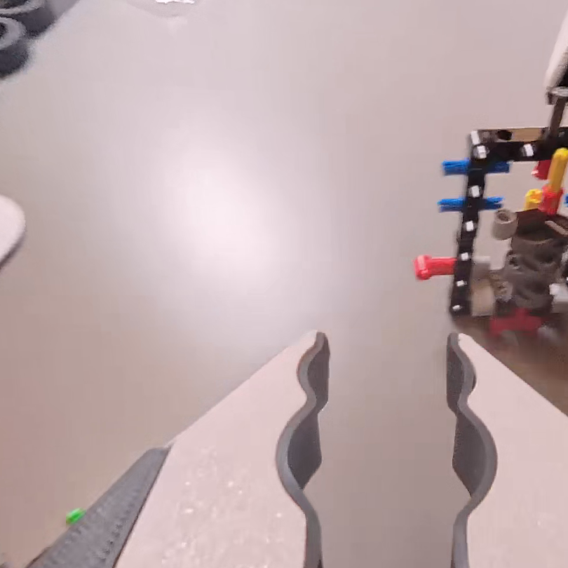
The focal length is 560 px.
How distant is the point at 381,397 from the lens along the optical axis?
0.229 metres

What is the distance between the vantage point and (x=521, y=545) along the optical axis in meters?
0.067

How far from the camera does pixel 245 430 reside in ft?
0.321

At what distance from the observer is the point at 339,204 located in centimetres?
31.0

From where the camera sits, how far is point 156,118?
37.5cm

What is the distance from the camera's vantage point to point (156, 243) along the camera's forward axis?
0.306 m

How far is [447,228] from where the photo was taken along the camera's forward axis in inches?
11.40

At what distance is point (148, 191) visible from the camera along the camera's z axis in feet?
1.093
